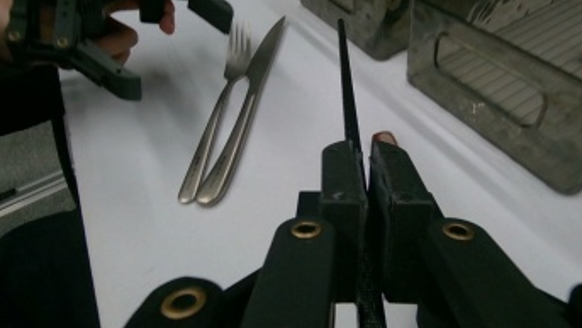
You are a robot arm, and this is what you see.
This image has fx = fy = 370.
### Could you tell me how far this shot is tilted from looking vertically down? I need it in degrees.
41°.

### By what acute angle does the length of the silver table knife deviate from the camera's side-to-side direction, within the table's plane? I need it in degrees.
78°.

